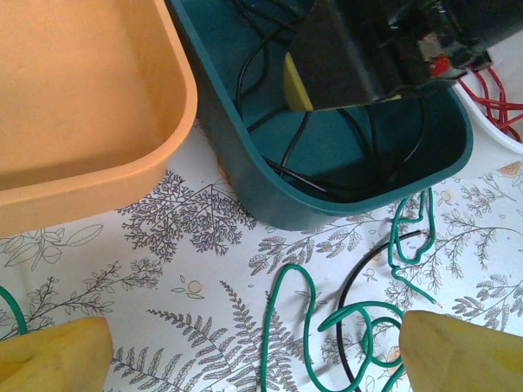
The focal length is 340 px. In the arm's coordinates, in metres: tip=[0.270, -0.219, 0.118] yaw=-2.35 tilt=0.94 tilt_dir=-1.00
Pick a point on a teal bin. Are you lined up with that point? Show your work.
Teal bin: at (217, 38)
Where the gripper would land if lowered vertically: (200, 352)
Gap right in the picture ≈ -0.001 m
Gap up in the picture ≈ 0.233 m
Picture right, in the arm's axes = (cos(yaw), sin(yaw)) = (cos(-2.35), sin(-2.35)) = (-0.703, -0.711)
Picture up, in the arm's axes = (-sin(yaw), cos(yaw)) = (0.711, -0.703)
Move = gap right × picture right + gap up × picture up = -0.001 × (-0.703, -0.711) + 0.233 × (0.711, -0.703) = (0.166, -0.163) m
Target = tip + move = (0.270, -0.219) + (0.166, -0.163) = (0.436, -0.382) m
Distance to move = √(0.166² + (-0.163)²) = 0.233 m
Lined up (within 0.02 m)? 0.233 ≥ 0.02, so no
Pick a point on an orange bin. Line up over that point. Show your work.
Orange bin: at (83, 99)
Where the gripper would land if lowered vertically: (200, 352)
Gap right in the picture ≈ -0.085 m
Gap up in the picture ≈ 0.149 m
Picture right, in the arm's axes = (cos(yaw), sin(yaw)) = (cos(-2.35), sin(-2.35)) = (-0.703, -0.711)
Picture up, in the arm's axes = (-sin(yaw), cos(yaw)) = (0.711, -0.703)
Move = gap right × picture right + gap up × picture up = -0.085 × (-0.703, -0.711) + 0.149 × (0.711, -0.703) = (0.166, -0.044) m
Target = tip + move = (0.270, -0.219) + (0.166, -0.044) = (0.436, -0.263) m
Distance to move = √(0.166² + (-0.044)²) = 0.172 m
Lined up already (within 0.02 m)? 0.172 ≥ 0.02, so no
